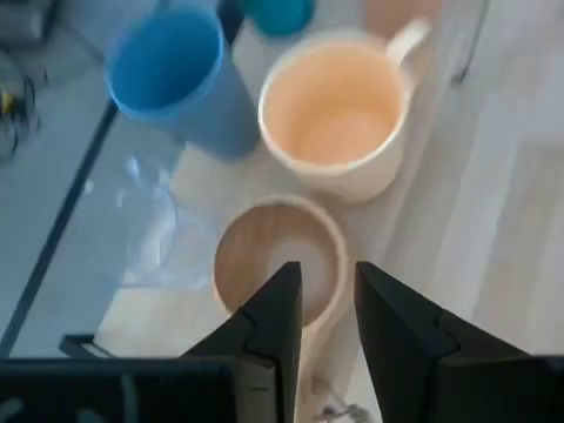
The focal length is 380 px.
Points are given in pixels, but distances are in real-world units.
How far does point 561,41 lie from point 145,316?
50.8 cm

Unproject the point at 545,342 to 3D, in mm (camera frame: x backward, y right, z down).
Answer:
(-347, 250, 124)

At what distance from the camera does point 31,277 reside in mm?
1471

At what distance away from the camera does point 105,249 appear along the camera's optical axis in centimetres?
138.3

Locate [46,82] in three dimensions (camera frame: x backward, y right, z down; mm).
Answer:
(-1705, -1039, -568)

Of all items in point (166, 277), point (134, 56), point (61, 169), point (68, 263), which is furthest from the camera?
point (61, 169)

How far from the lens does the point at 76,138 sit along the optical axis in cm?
158.1

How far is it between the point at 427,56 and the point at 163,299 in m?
0.283

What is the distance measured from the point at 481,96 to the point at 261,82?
257 millimetres

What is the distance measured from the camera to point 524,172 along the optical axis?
1.271 feet

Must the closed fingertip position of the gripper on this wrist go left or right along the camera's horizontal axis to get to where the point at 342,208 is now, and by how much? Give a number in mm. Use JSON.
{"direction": "right", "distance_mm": 31}

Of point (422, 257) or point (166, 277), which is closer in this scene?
point (166, 277)

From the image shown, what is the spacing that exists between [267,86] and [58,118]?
1729 millimetres

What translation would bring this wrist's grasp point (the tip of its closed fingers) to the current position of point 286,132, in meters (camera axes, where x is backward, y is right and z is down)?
(-0.124, -0.011, -0.068)

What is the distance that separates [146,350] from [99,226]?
125.1 centimetres

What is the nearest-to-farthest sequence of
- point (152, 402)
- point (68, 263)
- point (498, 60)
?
1. point (152, 402)
2. point (498, 60)
3. point (68, 263)

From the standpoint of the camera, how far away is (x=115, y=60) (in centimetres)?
23.9

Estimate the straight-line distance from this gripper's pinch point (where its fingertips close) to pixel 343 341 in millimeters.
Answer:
169

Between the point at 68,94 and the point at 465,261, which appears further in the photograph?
the point at 68,94

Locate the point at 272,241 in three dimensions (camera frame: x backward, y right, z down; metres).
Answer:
(-0.249, -0.006, 0.020)

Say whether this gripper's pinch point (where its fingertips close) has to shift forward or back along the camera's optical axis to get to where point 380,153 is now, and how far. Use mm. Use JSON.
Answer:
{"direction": "forward", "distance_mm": 89}

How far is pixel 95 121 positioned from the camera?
157.5 centimetres

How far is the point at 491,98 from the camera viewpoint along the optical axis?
0.414 meters

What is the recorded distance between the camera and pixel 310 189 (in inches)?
11.57

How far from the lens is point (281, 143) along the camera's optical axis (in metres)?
0.226

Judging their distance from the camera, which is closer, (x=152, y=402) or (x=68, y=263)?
(x=152, y=402)

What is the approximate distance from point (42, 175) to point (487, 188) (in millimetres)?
1690
